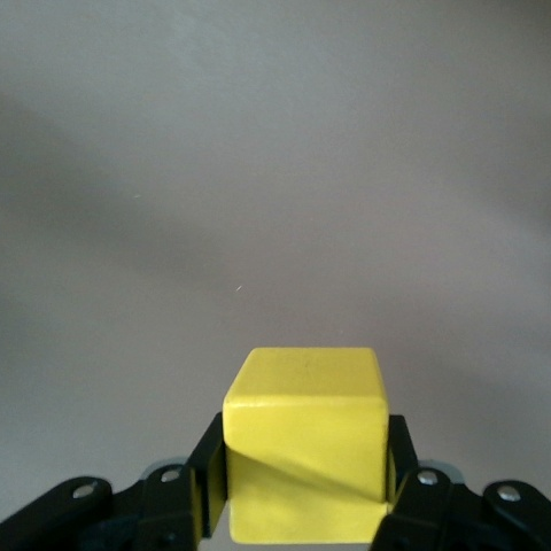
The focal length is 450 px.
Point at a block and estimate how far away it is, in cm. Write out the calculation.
Position in the image: (307, 425)
Opposite edges: (225, 445), (389, 445)
Span in the image = 389 - 225 = 164 px
Real span ≈ 5.1 cm
Depth = focal length * real span / span in the image = 450 * 5.1 / 164 = 14.0 cm
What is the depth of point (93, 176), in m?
0.423
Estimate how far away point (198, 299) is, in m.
0.444
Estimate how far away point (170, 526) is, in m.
0.092
